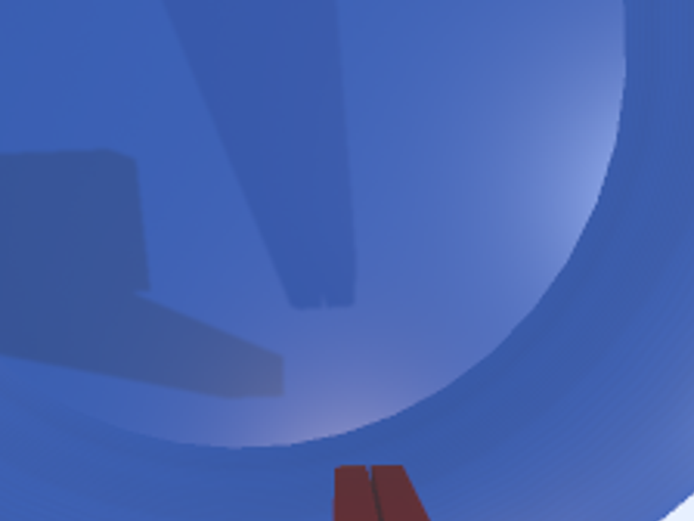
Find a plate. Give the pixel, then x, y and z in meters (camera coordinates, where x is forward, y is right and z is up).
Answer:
(227, 122), at (0.137, -0.020, 0.023)

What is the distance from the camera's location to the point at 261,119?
13.8 centimetres

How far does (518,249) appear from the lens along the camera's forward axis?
152 millimetres

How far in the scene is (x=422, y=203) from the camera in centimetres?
14.7

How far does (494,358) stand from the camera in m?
0.16

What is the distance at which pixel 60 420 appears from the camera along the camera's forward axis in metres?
0.15
